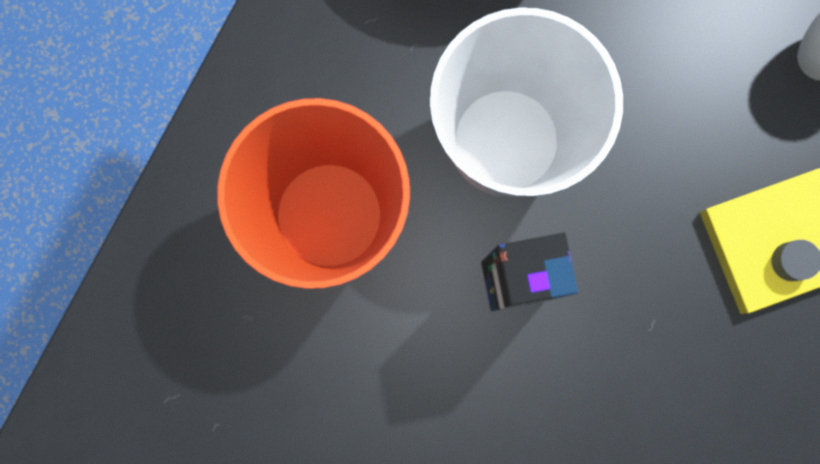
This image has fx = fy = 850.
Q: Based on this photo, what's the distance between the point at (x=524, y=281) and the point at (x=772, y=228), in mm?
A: 173 millimeters
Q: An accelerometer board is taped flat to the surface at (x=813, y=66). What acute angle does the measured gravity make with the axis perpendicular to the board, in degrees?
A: 79 deg
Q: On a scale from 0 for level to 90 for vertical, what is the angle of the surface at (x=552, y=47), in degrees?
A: 81 deg
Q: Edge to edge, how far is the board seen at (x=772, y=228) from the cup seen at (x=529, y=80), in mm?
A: 83 millimeters
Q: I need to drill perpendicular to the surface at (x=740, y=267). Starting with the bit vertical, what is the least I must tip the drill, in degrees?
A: 0 deg
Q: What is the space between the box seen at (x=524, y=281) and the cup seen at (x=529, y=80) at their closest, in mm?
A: 20 millimeters
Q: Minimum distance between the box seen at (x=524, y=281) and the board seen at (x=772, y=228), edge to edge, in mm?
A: 96 millimeters
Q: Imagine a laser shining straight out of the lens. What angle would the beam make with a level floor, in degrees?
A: 83 deg
